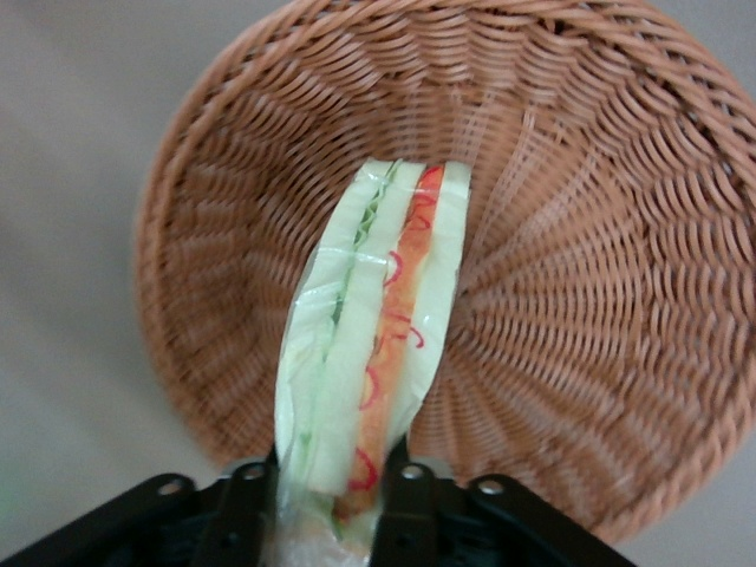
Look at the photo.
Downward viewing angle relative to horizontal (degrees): 69 degrees
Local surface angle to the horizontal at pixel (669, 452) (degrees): 58 degrees
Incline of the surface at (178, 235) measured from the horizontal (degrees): 66 degrees
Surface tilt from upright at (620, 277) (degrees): 85 degrees
